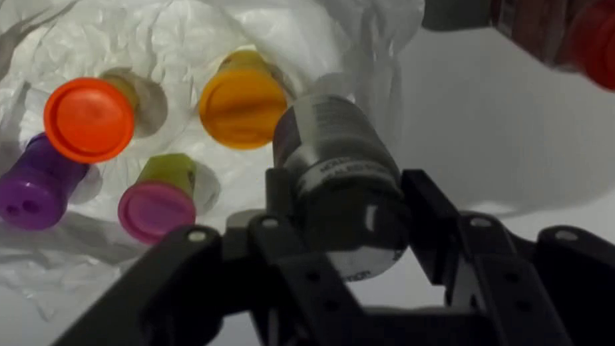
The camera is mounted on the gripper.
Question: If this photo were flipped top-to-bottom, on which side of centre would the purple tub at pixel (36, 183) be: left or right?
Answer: left

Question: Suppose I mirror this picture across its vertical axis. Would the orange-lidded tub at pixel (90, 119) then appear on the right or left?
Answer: right

